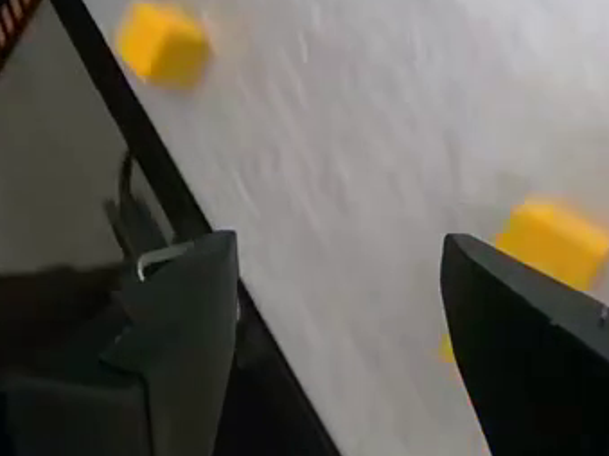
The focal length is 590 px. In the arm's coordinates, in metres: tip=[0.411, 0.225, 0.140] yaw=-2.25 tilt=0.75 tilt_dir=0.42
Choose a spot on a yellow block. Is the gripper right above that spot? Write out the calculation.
Yellow block: pixel (552, 243)
Going straight down, the gripper lands at: (554, 191)
Offset right in the image ≈ 0.007 m
Offset up in the image ≈ -0.014 m
Image right, in the arm's axes = (cos(yaw), sin(yaw)) = (cos(-2.25), sin(-2.25)) = (-0.628, -0.778)
Image up, in the arm's axes = (-sin(yaw), cos(yaw)) = (0.778, -0.628)
Move = offset right · image right + offset up · image up = 0.007 · (-0.628, -0.778) + (-0.014) · (0.778, -0.628) = (-0.015, 0.003) m
Target = tip + move = (0.411, 0.225) + (-0.015, 0.003) = (0.396, 0.228) m
Distance to move = √((-0.015)² + 0.003²) = 0.015 m
Lined up (within 0.02 m)? 0.015 < 0.02, so yes
